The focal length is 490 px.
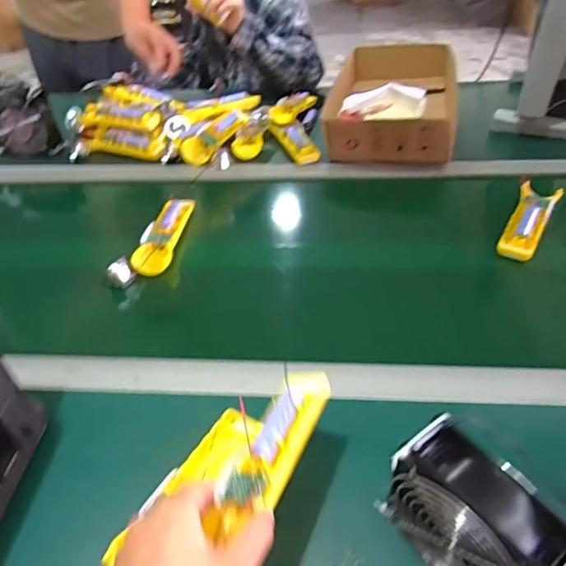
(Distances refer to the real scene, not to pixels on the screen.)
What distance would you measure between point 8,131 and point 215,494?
0.833 m

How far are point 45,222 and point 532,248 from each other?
1.017 metres

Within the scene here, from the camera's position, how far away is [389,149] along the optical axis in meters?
0.819

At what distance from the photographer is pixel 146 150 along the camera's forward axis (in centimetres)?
90.7

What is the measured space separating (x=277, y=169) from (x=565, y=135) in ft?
1.679

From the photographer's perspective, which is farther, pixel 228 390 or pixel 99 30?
pixel 99 30

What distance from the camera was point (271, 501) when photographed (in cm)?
34.4

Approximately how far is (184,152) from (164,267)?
295 mm

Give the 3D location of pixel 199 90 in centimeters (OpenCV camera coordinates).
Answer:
(-22.7, -52.3, 133.8)

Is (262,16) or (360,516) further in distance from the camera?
(262,16)

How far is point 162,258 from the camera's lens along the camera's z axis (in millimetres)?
675

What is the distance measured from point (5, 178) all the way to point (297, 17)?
2.228 feet

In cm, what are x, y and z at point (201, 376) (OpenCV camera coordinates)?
(-9.2, 10.5, 55.1)

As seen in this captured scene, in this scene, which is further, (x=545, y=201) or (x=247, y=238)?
(x=247, y=238)

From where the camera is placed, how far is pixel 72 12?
1.263 metres

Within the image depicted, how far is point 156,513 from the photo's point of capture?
0.989ft

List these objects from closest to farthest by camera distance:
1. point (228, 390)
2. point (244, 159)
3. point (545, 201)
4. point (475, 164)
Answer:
point (228, 390) → point (545, 201) → point (475, 164) → point (244, 159)

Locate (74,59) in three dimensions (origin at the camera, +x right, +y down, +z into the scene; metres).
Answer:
(-0.562, -0.602, 1.325)

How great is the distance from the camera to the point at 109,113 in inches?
36.68

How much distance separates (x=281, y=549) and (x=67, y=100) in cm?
124.4

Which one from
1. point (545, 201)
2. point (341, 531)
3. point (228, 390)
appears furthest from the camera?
point (545, 201)

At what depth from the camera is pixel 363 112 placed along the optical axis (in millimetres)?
837

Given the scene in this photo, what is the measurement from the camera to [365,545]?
40.2cm
